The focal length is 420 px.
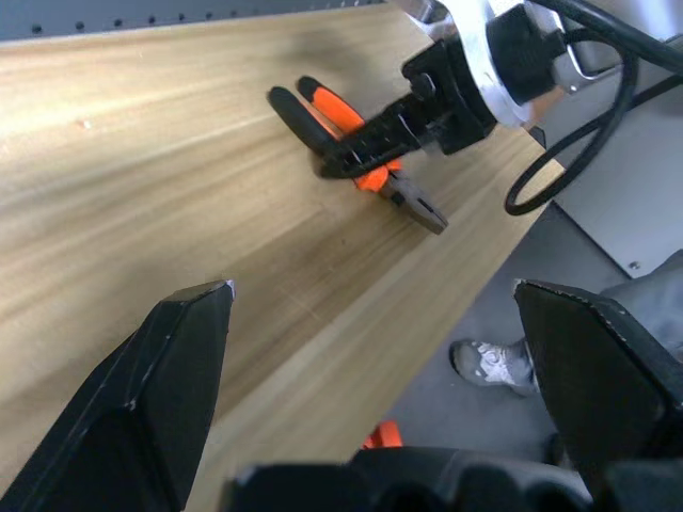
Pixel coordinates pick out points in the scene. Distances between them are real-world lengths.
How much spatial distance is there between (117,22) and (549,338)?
321 mm

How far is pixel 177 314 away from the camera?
2.96 inches

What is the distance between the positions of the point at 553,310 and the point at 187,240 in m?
0.184

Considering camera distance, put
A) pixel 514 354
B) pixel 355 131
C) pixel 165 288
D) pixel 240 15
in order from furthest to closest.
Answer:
pixel 514 354 > pixel 240 15 > pixel 355 131 > pixel 165 288

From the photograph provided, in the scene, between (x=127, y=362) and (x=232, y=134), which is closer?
(x=127, y=362)

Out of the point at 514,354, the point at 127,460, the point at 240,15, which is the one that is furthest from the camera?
the point at 514,354

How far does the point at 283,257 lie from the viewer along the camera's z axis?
0.801 ft

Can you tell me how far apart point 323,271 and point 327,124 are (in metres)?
0.127

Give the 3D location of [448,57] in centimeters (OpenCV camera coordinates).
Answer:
(5.3, -10.0, 20.7)

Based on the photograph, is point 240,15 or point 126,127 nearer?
point 126,127

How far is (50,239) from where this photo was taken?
0.622ft

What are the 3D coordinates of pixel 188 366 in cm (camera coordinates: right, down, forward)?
(-2.7, 2.0, 7.5)

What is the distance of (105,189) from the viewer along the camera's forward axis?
214 millimetres

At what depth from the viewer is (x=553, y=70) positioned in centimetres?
19.5

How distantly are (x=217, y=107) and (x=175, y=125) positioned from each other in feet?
0.120

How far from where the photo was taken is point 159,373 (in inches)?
2.54

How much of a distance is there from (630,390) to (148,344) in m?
0.078

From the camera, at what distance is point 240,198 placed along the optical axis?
251mm

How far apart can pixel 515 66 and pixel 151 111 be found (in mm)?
205

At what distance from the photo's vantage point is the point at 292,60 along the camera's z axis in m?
0.347

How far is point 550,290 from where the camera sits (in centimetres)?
9.2

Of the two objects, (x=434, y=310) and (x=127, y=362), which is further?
(x=434, y=310)

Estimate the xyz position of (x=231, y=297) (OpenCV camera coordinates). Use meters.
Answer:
(-0.029, 0.010, 0.109)
